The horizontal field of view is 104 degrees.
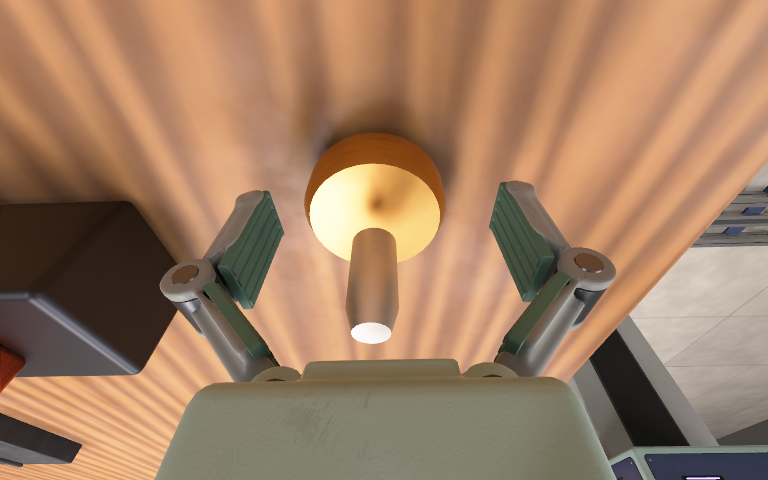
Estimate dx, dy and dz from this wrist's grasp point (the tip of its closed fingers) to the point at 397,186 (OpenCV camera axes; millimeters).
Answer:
(6, -10, 0)

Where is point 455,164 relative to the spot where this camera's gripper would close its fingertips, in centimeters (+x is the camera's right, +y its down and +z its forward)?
(3.8, -2.6, 2.5)

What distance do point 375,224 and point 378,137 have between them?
0.135ft

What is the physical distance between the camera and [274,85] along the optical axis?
0.13 metres

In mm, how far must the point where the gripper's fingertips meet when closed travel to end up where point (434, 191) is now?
24

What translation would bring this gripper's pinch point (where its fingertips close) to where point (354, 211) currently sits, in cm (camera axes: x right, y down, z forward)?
(-1.4, 0.1, 1.0)

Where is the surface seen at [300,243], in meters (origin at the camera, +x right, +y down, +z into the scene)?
(-0.055, 0.002, 0.200)

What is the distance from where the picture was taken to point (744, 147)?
154 millimetres

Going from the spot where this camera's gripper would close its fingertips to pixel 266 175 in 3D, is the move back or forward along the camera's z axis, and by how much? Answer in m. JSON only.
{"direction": "forward", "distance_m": 0.029}

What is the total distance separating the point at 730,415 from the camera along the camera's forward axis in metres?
2.71

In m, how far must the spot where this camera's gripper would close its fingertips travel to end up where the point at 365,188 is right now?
0.01

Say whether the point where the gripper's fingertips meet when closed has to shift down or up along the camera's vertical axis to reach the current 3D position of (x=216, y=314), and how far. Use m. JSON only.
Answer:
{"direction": "down", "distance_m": 0.035}

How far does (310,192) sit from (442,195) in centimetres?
6.3

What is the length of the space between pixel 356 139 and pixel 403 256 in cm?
6.6

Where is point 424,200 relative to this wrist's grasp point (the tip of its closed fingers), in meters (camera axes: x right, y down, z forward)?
(0.019, -0.004, 0.005)

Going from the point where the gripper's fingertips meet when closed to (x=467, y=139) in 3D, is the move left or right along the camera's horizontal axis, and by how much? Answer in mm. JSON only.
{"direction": "right", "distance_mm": 41}

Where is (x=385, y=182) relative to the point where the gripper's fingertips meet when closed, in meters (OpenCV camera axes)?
(0.000, -0.011, -0.001)

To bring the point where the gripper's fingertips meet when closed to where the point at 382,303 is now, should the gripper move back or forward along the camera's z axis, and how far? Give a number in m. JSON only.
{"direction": "back", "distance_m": 0.031}

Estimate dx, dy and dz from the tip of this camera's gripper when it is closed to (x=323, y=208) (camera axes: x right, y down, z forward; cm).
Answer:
(-2.9, -0.1, 0.9)

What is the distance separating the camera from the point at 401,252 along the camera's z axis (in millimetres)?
165
